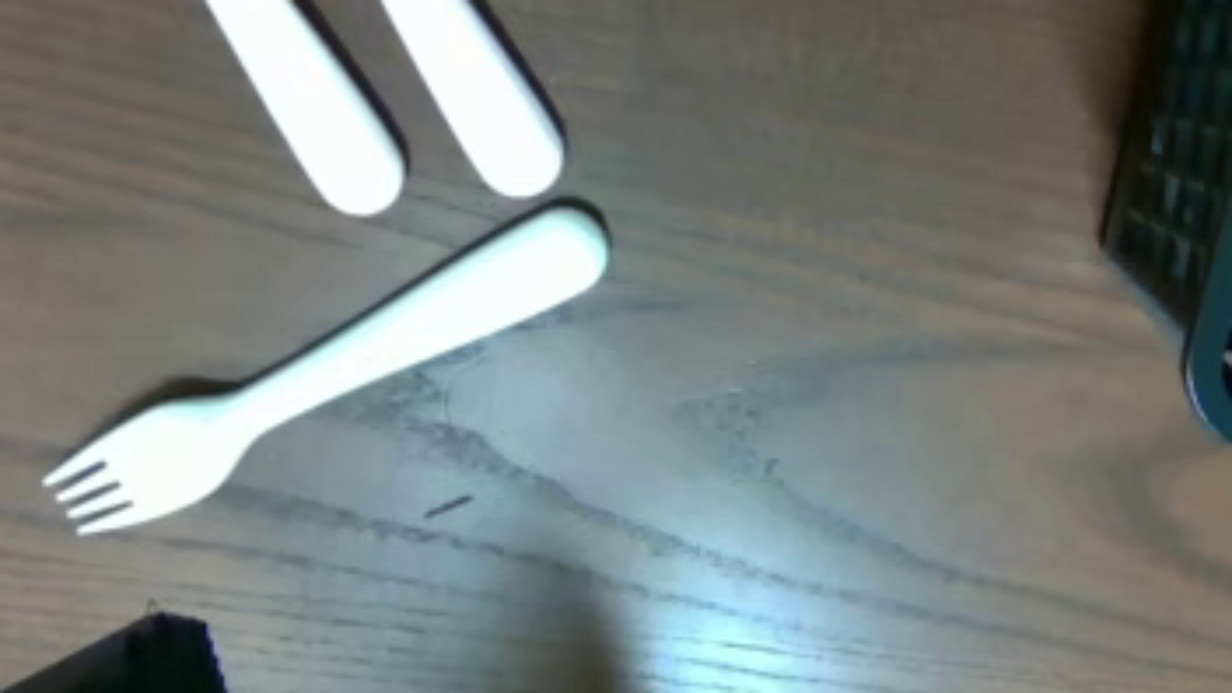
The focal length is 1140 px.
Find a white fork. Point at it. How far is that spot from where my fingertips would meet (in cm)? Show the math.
Where the fingertips would meet: at (725, 681), depth: about 9.5 cm
White fork: at (162, 456), depth: about 29.2 cm
Ahead = object depth - fingertip depth = 29.2 - 9.5 = 19.7 cm
Right of the fingertips: about -14.7 cm
Down from the fingertips: about 1.2 cm
Distance = sqrt(ahead^2 + right^2 + down^2) = sqrt(19.7^2 + (-14.7)^2 + 1.2^2) = 24.6 cm
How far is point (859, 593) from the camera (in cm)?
32.1
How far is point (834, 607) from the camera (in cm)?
32.1
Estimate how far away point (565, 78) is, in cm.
28.3
